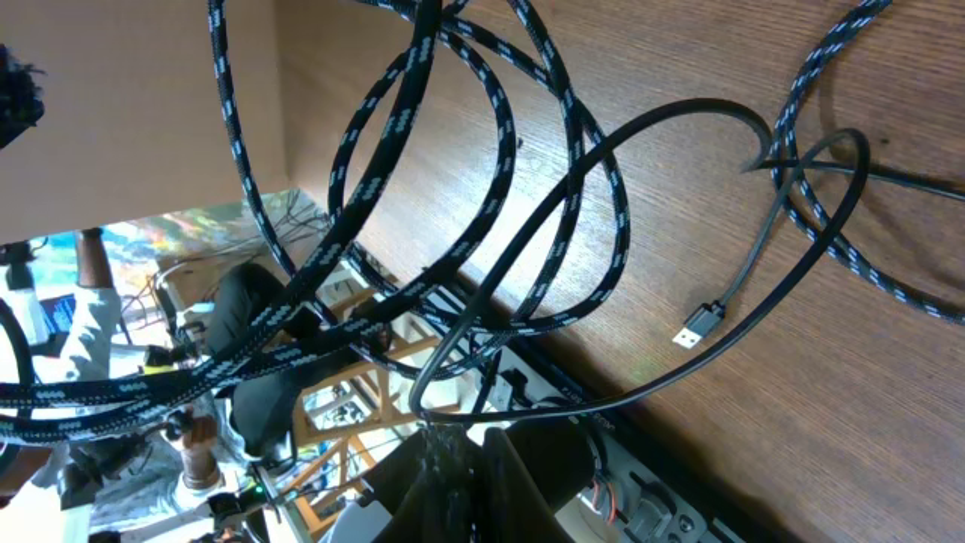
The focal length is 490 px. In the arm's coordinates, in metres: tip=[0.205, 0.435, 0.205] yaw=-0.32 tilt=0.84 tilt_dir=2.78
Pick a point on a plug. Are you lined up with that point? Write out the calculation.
Plug: pixel (704, 317)
Where the gripper would land, going straight down: (814, 234)
Error right in the picture ~ -0.042 m
Error up in the picture ~ -0.063 m
Picture right, in the arm's axes = (cos(yaw), sin(yaw)) = (cos(-0.32), sin(-0.32)) = (0.949, -0.315)
Picture up, in the arm's axes = (-sin(yaw), cos(yaw)) = (0.315, 0.949)
Move = error right * picture right + error up * picture up = -0.042 * (0.949, -0.315) + (-0.063) * (0.315, 0.949) = (-0.060, -0.047) m
New position = tip + move = (0.205, 0.435) + (-0.060, -0.047) = (0.145, 0.388) m
Length of the move = sqrt((-0.060)**2 + (-0.047)**2) = 0.076 m
Lined up (within 0.02 m)? 0.076 >= 0.02, so no
